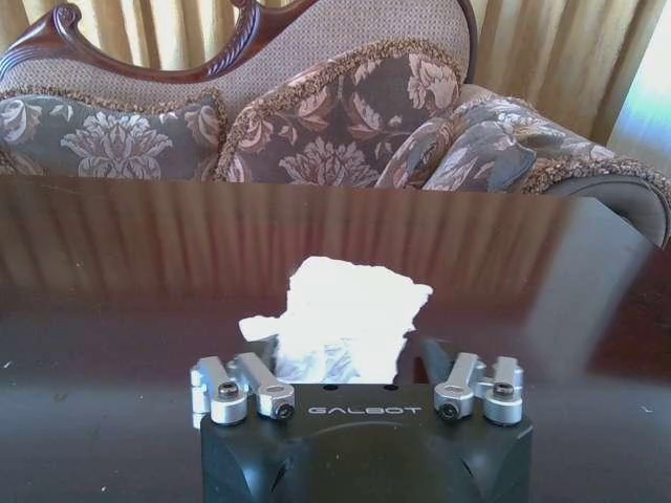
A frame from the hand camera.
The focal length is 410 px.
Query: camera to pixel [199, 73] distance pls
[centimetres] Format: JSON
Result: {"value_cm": 142.3}
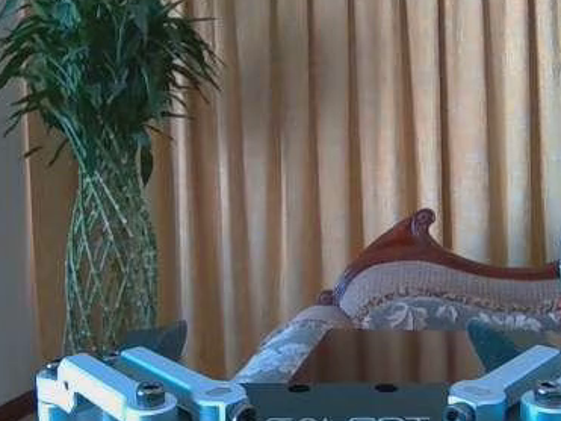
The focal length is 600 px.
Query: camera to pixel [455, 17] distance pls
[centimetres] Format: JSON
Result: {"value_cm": 228.8}
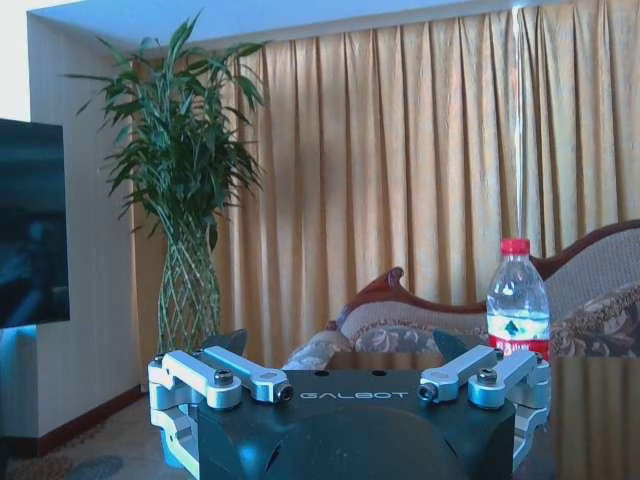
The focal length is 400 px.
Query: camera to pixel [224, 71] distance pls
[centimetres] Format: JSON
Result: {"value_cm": 203.5}
